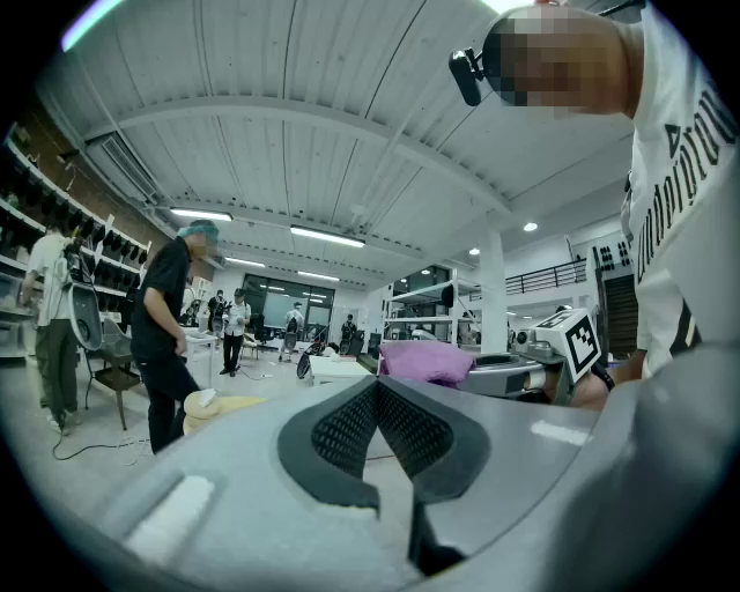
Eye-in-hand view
By how much does the camera's distance to point (345, 213) exceed its distance to point (450, 195)? (Unit: meters) Just the number.
0.70

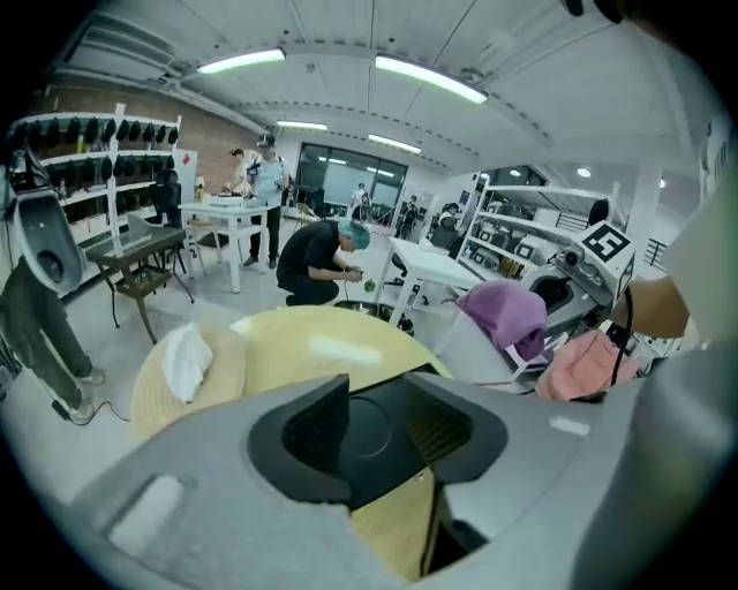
By how much does the camera's distance to point (431, 133) exceed its distance to point (364, 378)? (Unit: meters) Just the number.
2.61

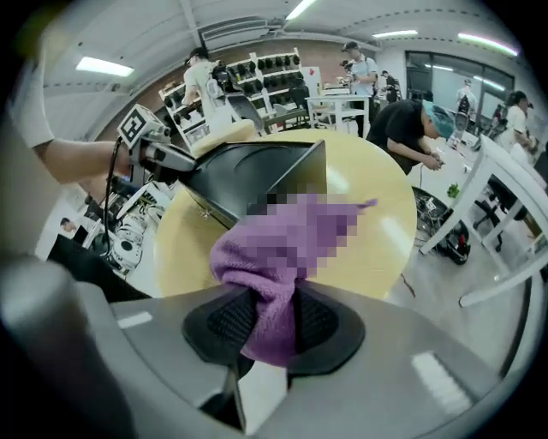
By how much does the camera's distance to point (354, 167) exceed its distance to point (217, 164)? (Unit: meters) Just the number.
0.04

